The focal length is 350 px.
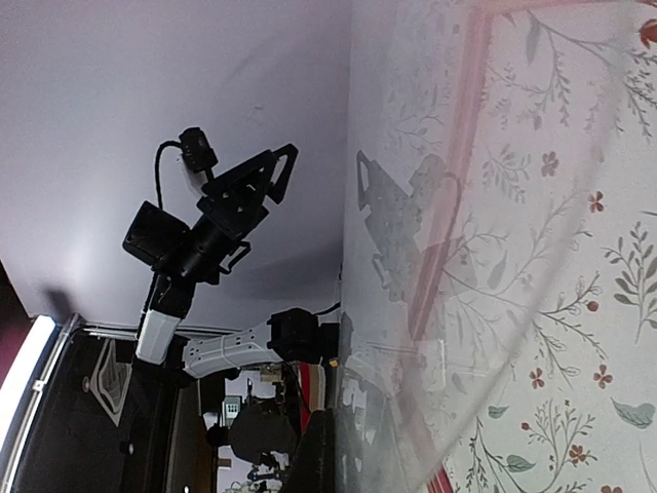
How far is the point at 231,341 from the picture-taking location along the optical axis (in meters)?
0.577

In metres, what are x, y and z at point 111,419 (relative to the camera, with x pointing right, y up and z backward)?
(-2.616, -2.088, -3.251)

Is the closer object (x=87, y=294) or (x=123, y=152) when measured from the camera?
(x=123, y=152)

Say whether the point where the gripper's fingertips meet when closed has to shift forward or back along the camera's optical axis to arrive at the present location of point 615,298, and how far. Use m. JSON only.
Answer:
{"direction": "forward", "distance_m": 0.041}

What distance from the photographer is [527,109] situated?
0.203m

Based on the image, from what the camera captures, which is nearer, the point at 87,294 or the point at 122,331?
the point at 87,294

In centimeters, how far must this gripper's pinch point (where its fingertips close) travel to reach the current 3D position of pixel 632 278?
15.2

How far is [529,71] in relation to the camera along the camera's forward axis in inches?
7.71

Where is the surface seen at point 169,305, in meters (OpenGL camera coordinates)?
(-0.224, -0.085, -0.448)

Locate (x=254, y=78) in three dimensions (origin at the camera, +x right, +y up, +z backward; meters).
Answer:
(-0.129, 0.281, -0.539)

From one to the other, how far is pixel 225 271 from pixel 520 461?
400 millimetres

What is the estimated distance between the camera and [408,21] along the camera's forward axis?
40.8 cm

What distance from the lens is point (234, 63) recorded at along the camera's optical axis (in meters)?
0.518

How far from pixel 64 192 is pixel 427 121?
0.706 metres

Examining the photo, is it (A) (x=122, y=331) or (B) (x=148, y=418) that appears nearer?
(A) (x=122, y=331)

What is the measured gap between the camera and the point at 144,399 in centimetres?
455.0

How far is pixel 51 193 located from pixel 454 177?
2.502ft

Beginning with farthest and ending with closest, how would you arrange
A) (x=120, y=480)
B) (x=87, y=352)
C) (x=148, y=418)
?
(x=148, y=418)
(x=120, y=480)
(x=87, y=352)

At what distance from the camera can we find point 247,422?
2728mm

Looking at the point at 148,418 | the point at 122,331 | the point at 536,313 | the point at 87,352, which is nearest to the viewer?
the point at 536,313

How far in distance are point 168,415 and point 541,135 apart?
5877mm

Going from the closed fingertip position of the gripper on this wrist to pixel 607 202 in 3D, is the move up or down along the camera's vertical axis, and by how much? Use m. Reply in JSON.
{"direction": "up", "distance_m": 0.074}

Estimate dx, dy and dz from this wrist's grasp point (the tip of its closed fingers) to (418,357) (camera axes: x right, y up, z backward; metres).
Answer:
(0.096, -0.074, -0.275)

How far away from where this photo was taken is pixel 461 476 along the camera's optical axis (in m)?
0.250

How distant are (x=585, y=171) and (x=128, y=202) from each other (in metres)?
0.726

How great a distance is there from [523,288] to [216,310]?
2.354 feet

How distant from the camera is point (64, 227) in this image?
2.062 feet
